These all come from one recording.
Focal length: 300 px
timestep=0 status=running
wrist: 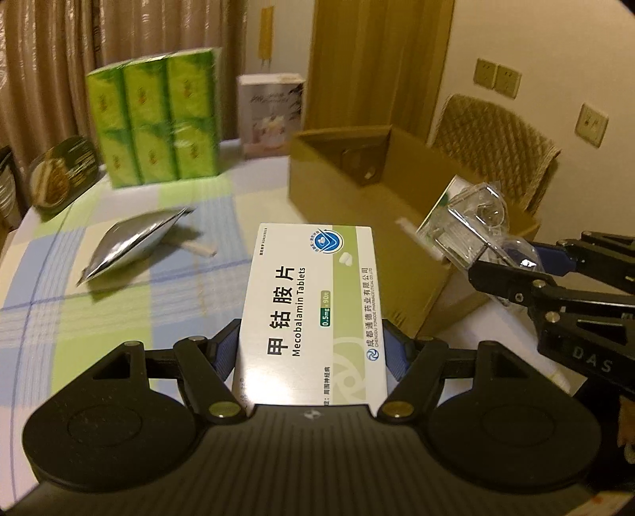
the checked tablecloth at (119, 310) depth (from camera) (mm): 318
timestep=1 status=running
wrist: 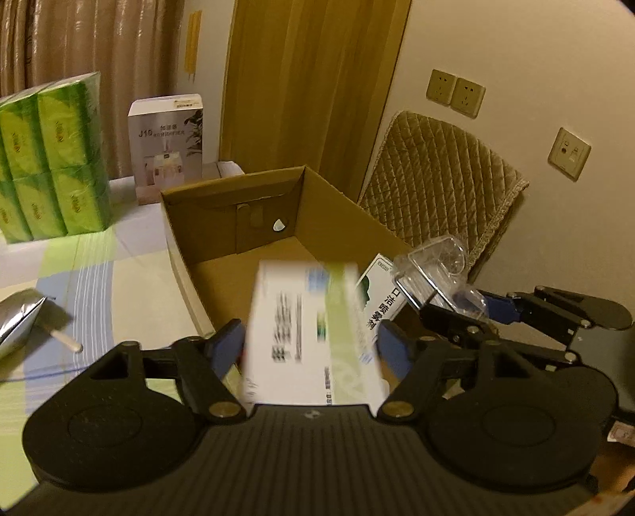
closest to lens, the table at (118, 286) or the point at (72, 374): point at (72, 374)
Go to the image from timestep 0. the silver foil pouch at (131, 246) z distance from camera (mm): 341
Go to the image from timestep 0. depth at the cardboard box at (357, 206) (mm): 325
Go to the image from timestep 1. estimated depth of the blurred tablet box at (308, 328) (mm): 134
